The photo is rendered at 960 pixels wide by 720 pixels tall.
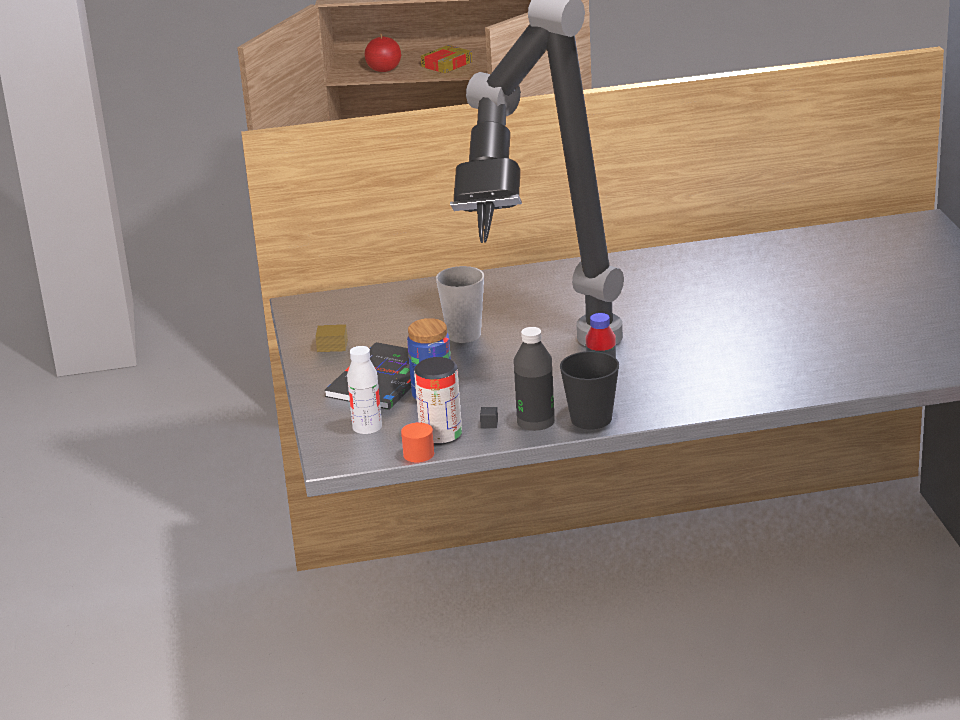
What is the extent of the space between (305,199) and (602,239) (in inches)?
24.13

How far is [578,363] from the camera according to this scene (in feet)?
9.751

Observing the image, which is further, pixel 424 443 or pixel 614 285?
pixel 614 285

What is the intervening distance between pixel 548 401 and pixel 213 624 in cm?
103.1

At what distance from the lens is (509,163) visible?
9.532 ft

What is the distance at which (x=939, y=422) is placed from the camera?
3.736 meters

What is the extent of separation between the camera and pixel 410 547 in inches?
149.76

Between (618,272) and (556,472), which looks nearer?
(618,272)

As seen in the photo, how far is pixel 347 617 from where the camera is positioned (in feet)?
11.928

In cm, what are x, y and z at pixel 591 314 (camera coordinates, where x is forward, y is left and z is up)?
(316.4, -18.5, 7.6)

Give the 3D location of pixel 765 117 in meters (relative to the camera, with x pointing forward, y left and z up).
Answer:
(3.508, -0.525, 0.446)

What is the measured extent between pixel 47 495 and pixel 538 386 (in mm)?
1569

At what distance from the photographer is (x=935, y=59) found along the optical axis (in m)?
3.516

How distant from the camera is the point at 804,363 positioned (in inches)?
121.75

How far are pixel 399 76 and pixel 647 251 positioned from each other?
0.922 metres

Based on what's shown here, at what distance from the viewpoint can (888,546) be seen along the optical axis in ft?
12.260

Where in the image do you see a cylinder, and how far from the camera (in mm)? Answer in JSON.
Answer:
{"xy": [417, 442], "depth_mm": 2877}
